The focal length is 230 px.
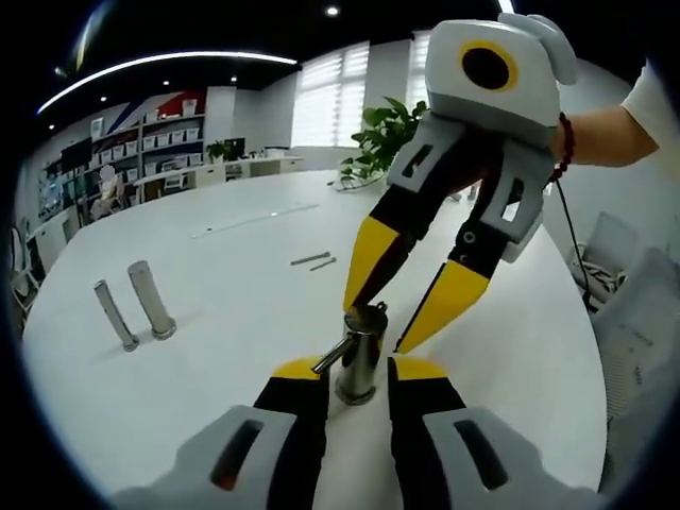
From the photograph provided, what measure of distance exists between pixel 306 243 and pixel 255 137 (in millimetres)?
5470

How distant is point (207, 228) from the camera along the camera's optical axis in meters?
0.337

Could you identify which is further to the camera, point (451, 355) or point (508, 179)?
point (451, 355)

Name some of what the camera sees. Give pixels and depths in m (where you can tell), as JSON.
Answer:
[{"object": "held pin", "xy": [361, 352], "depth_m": 0.098}, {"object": "cotter pin", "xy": [330, 356]}]

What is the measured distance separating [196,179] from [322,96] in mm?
2383

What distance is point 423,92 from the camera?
2013 mm

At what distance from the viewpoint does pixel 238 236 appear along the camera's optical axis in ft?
1.048

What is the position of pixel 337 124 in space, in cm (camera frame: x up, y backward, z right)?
(203.0, -295.9, -27.6)

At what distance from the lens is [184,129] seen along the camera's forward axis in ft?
9.789

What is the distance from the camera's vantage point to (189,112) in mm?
2872

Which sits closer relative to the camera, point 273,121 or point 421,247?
point 421,247

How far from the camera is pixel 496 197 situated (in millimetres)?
87

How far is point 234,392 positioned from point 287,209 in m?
0.404

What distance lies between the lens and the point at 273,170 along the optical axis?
2.943 metres

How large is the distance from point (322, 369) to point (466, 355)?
12.6 centimetres

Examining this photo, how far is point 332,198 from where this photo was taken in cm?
57.9

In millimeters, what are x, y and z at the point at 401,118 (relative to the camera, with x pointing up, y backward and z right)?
(508, -686, 164)

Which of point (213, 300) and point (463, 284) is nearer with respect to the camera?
point (463, 284)
